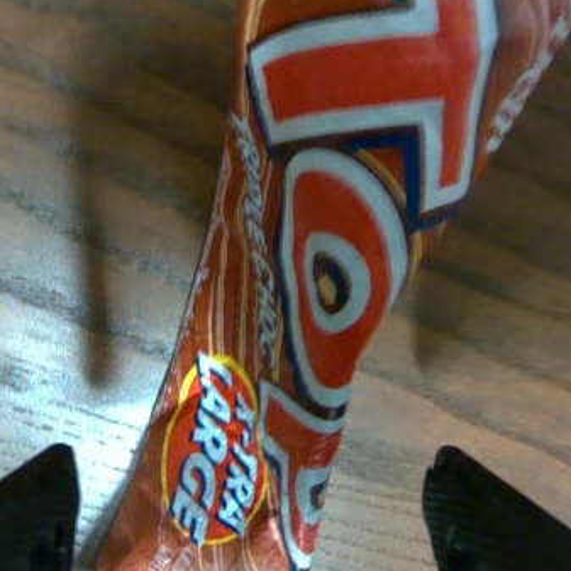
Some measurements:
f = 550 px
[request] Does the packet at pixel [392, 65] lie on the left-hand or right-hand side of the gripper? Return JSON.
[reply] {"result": "right"}
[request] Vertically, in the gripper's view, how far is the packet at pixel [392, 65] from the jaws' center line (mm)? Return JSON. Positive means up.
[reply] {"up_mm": 67}
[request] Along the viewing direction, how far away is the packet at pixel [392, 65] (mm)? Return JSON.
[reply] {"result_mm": 61}
